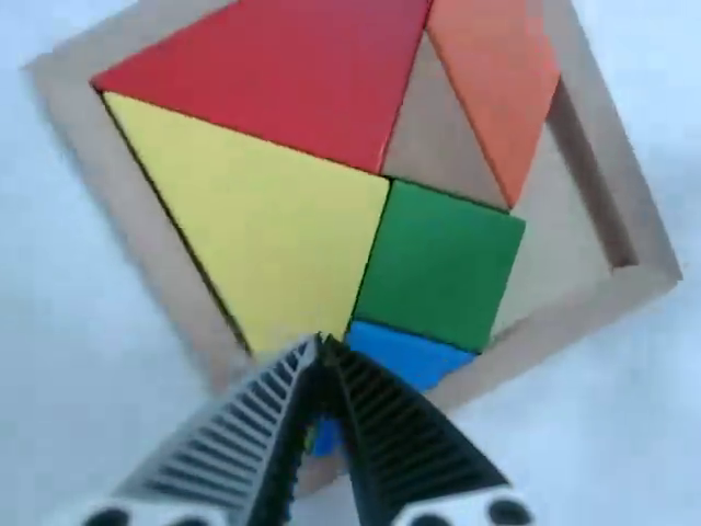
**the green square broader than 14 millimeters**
yes

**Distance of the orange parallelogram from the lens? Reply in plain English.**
It's about 114 millimeters away.

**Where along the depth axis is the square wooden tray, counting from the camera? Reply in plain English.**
It's about 120 millimeters away.

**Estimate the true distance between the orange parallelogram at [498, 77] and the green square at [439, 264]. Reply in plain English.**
Around 44 millimeters, point to point.

